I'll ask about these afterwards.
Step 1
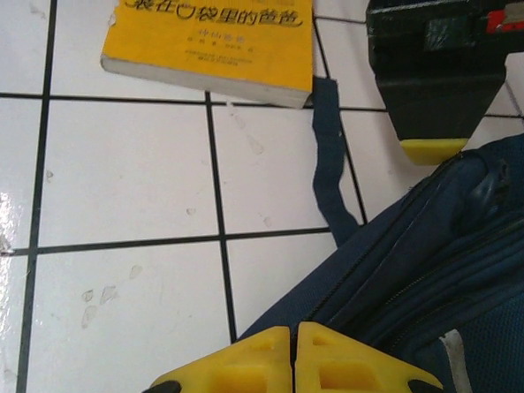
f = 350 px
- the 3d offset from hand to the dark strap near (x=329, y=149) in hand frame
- 3.2 cm to the right, 0.1 cm up, 18.6 cm forward.
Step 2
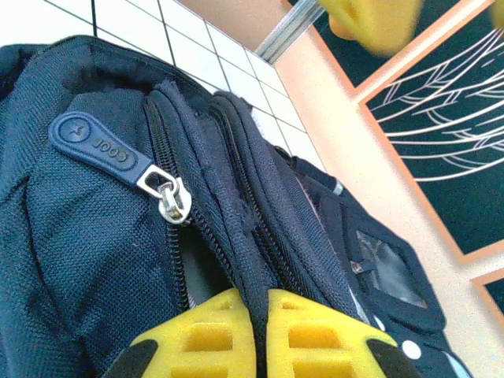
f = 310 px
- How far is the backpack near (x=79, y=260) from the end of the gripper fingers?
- 5.2 cm.
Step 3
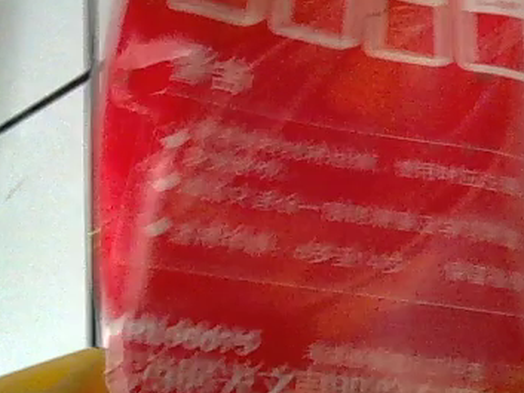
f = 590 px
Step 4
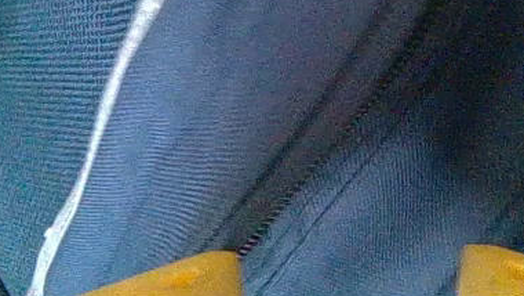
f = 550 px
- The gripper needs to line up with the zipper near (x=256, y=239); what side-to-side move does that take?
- 2.1 cm to the left.
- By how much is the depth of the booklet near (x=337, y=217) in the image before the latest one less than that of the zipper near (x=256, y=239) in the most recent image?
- 4.6 cm.
